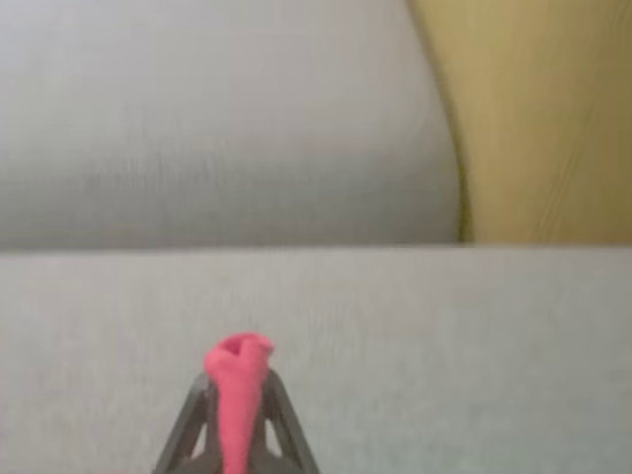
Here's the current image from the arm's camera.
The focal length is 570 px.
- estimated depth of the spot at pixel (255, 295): 10.3 in
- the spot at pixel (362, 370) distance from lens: 8.6 in
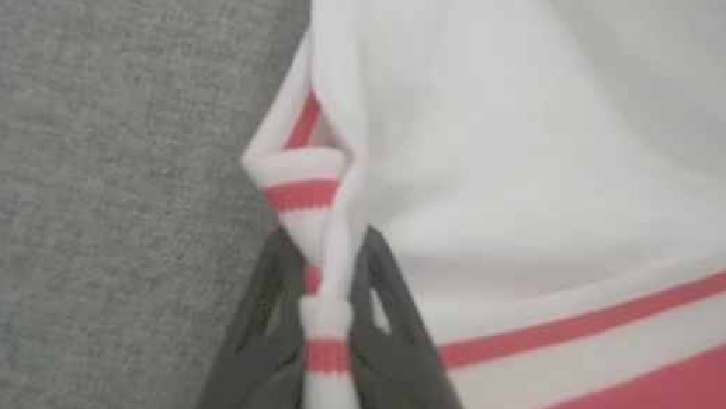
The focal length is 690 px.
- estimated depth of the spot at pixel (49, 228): 4.2 in
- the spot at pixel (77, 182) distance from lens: 4.3 in
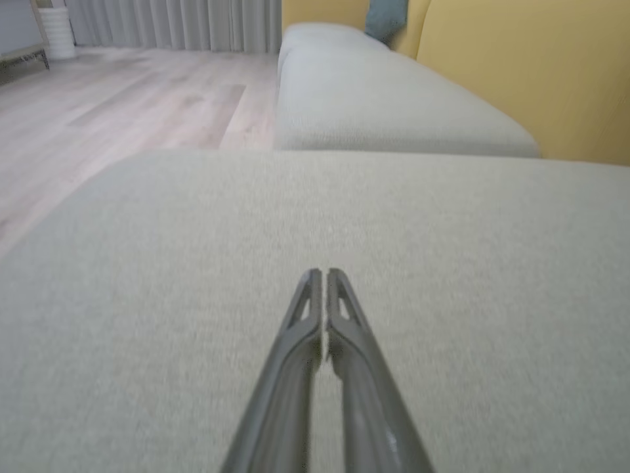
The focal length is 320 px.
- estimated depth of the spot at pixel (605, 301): 9.1 in
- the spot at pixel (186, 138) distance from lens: 56.3 in
